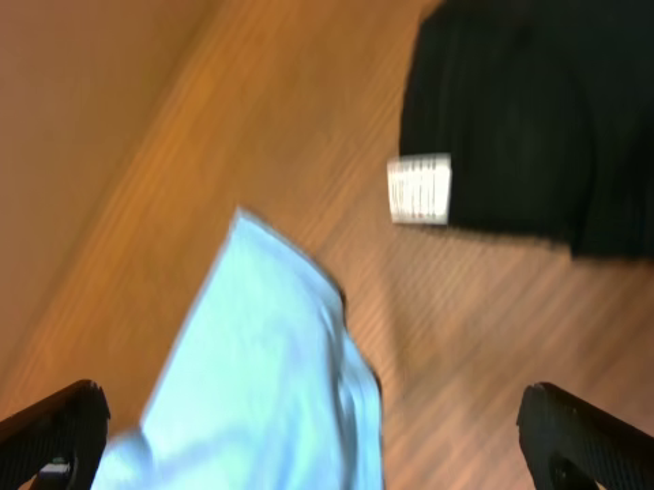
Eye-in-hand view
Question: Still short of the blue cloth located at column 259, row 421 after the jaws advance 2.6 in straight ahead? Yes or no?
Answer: Yes

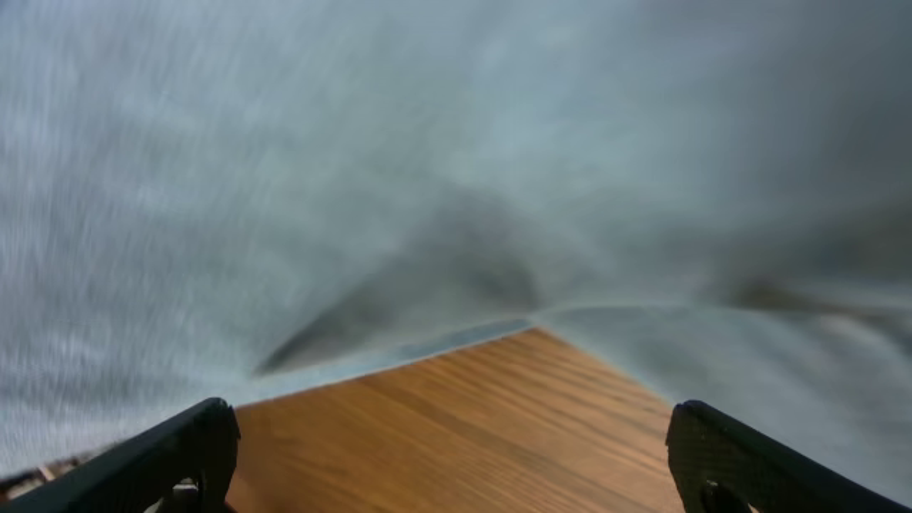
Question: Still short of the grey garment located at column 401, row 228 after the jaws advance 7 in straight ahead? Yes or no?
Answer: No

